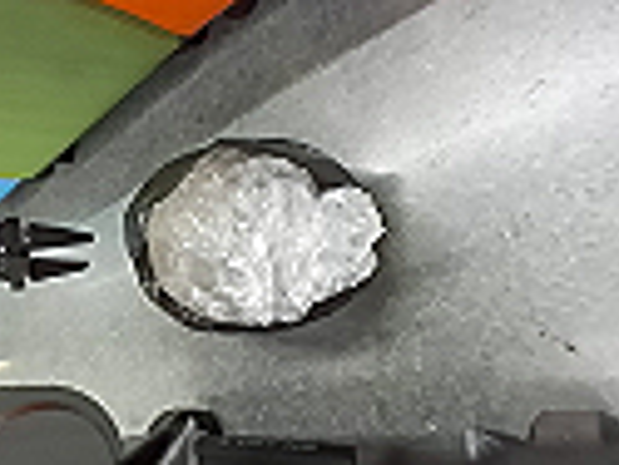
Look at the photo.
distance from camera to point (334, 239): 0.508 m.
more remote of the trash bag at (259, 234) and point (225, 408): Point (225, 408).
depth order point (304, 180) vs point (37, 368) - farther: Point (37, 368).
point (250, 353) vs point (581, 259) nearer: Point (581, 259).
point (250, 353) to the trash bag at (259, 234) straight line: 0.293 m.
